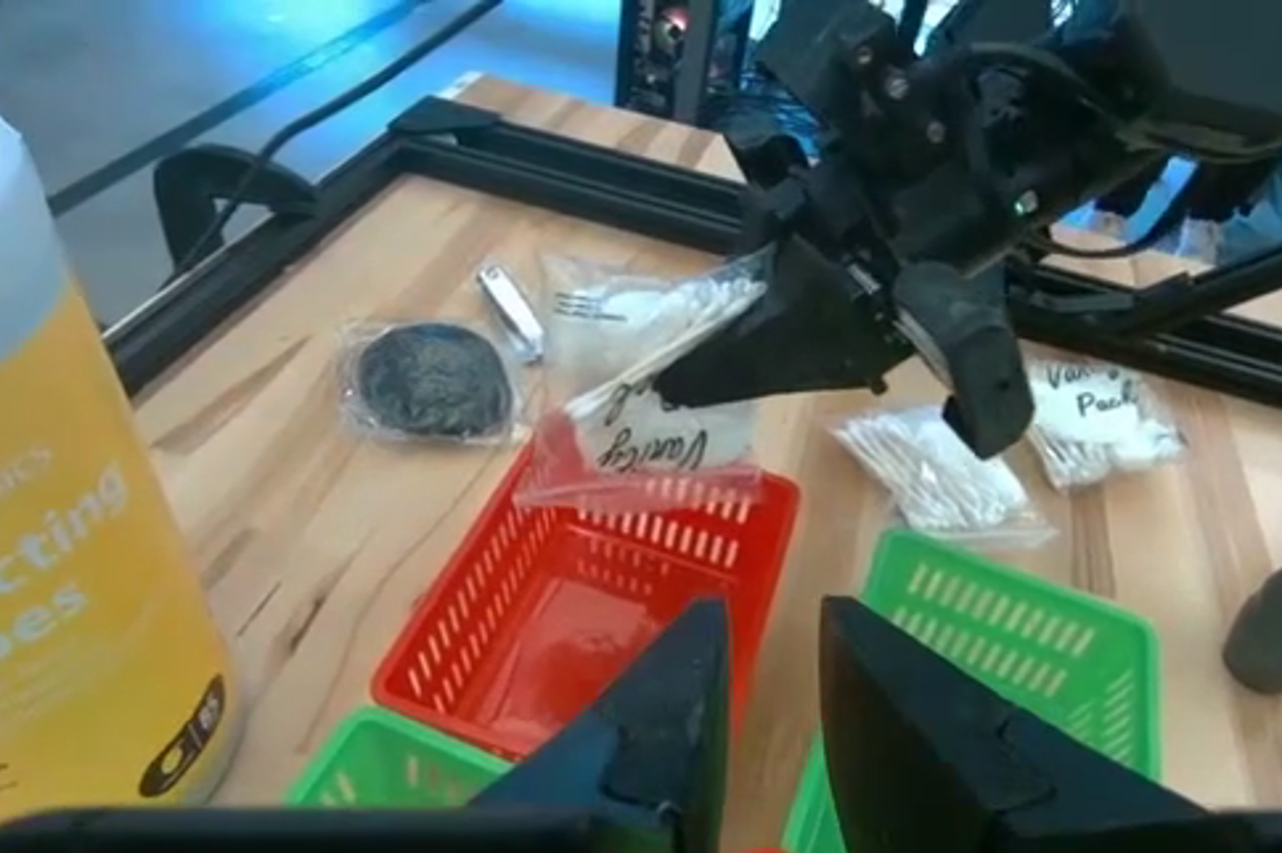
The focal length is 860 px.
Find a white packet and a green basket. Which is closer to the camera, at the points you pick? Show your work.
White packet: pixel (1105, 427), depth ≈ 47.0 cm
Green basket: pixel (388, 764), depth ≈ 26.9 cm
Depths: 26.9 < 47.0
Answer: green basket
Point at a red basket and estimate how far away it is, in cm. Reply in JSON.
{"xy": [562, 586], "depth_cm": 37.3}
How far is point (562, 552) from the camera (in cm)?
37.9
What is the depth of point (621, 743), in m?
0.067
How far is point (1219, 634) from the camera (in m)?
0.415
